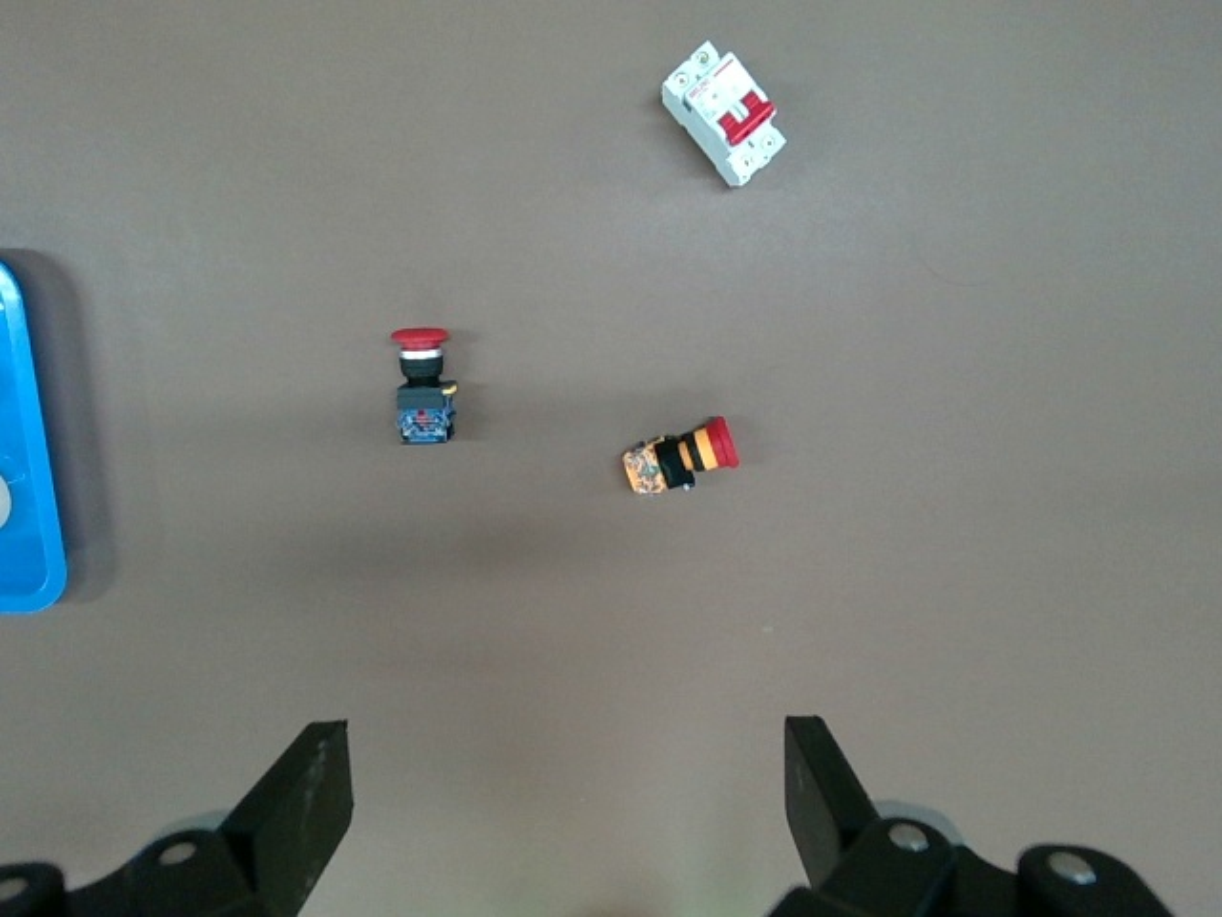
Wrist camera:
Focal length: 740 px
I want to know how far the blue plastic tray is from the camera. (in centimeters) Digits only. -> 56.1
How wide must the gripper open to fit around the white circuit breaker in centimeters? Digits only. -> 4.9
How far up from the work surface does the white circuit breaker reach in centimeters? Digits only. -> 6.9
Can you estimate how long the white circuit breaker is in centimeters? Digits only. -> 7.8
